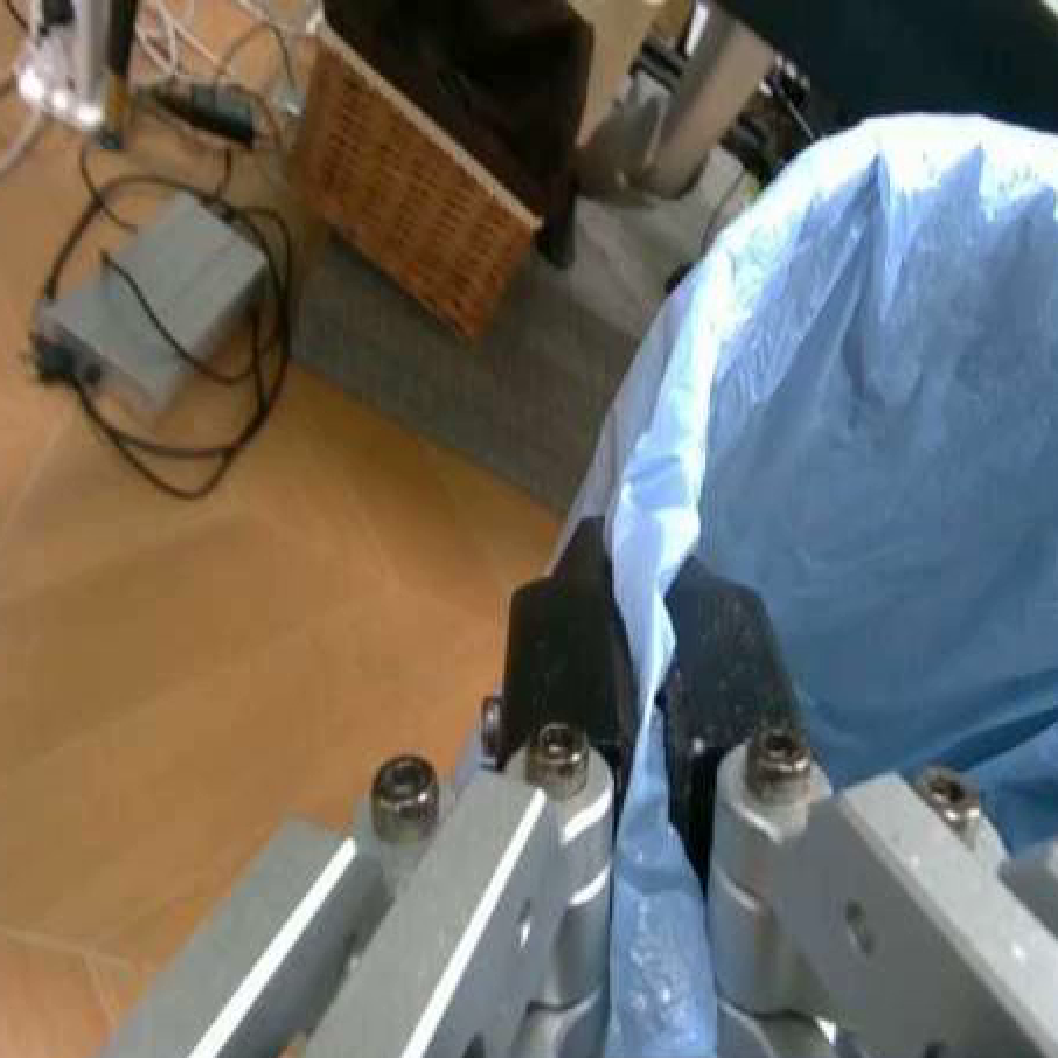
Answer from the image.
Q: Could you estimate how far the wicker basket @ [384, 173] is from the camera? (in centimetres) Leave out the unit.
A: 96.0
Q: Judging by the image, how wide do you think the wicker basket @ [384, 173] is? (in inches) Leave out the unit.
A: 7.4
